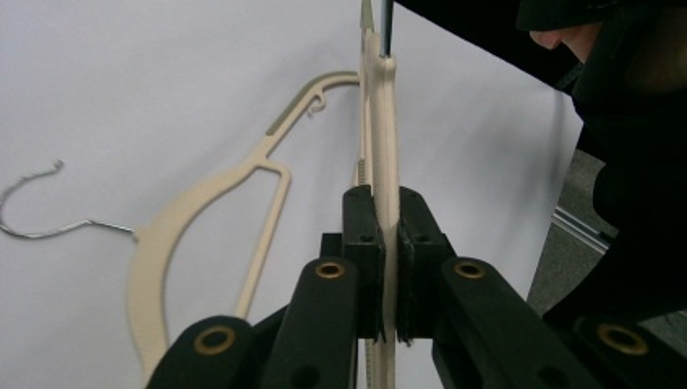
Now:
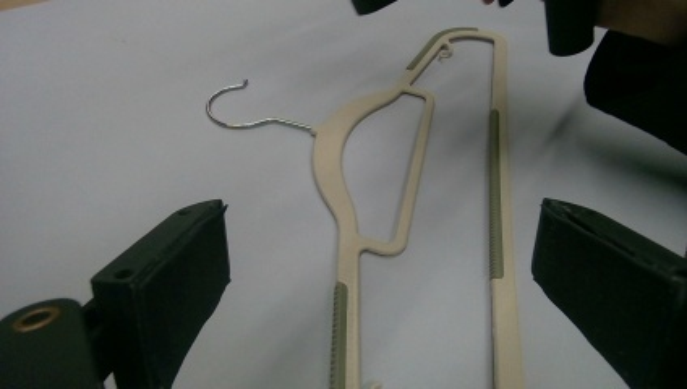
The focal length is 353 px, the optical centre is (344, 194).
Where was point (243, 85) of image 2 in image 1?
[56, 168]
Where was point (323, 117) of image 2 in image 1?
[154, 211]
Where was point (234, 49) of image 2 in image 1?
[52, 111]
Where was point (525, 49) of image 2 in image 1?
[403, 97]
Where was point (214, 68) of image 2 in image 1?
[19, 143]
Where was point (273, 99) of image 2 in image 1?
[93, 188]
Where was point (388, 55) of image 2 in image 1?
[248, 113]
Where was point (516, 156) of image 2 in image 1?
hidden
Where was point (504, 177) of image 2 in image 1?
hidden
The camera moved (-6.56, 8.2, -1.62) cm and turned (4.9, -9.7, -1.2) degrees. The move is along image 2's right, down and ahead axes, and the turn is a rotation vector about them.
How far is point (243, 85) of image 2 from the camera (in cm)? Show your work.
In image 1: (56, 168)
Lens distortion: small
Without the rotation = (56, 168) rotated by (-4.9, 9.7, 1.2) degrees = (145, 195)
Shift in y = 195 - 85 = 110 px
Pixels from centre = 195 - 194 = 1 px
Depth = (focal length * move down - pixels from centre * move ahead) / shift = (353 * 8.2 - 1 * (-1.62)) / 110 = (2894.6 - (-1.62)) / 110 = 2896.22 / 110 = 26.3 cm
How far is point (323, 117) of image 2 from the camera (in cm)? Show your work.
In image 1: (154, 211)
Lens distortion: small
Without the rotation = (154, 211) rotated by (-4.9, 9.7, 1.2) degrees = (224, 236)
Shift in y = 236 - 117 = 119 px
Pixels from centre = 236 - 194 = 42 px
Depth = (focal length * move down - pixels from centre * move ahead) / shift = (353 * 8.2 - 42 * (-1.62)) / 119 = (2894.6 - (-68.04)) / 119 = 2962.64 / 119 = 24.9 cm
